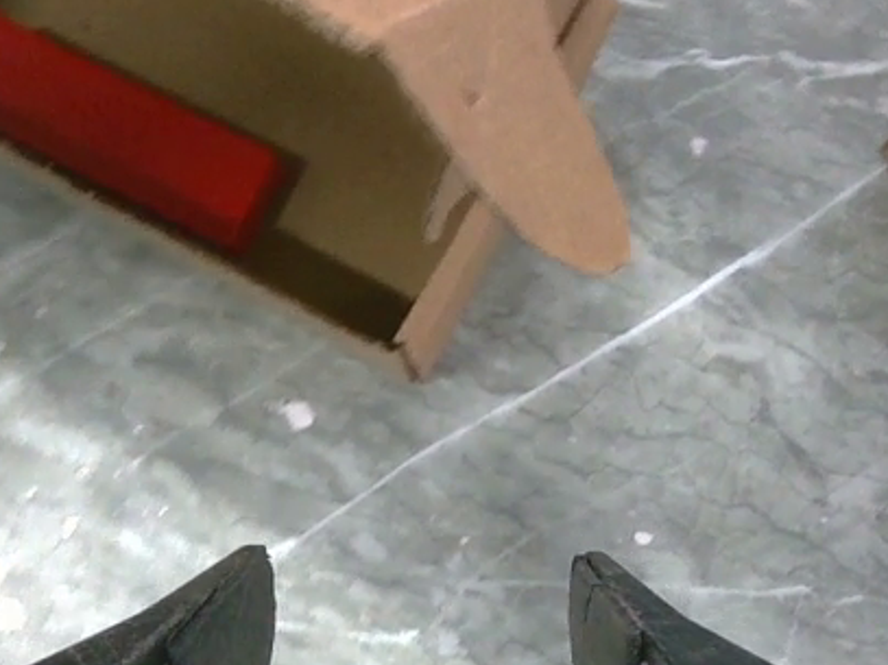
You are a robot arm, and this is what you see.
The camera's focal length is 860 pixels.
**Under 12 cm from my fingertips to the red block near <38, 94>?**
no

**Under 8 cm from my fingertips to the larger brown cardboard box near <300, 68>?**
no

